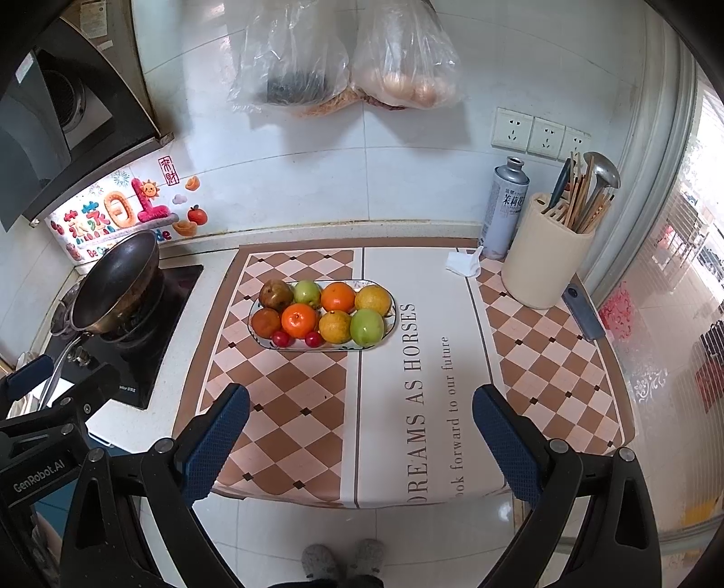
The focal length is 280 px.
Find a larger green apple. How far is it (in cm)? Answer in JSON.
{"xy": [366, 327], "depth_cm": 43.1}
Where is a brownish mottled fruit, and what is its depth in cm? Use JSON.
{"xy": [276, 293], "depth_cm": 49.2}
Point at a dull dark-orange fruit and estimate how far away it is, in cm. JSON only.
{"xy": [266, 322], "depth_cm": 46.6}
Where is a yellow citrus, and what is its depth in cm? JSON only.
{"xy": [373, 299], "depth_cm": 47.2}
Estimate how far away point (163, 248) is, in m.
0.681
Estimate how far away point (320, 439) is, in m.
0.391
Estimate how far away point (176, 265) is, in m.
0.678
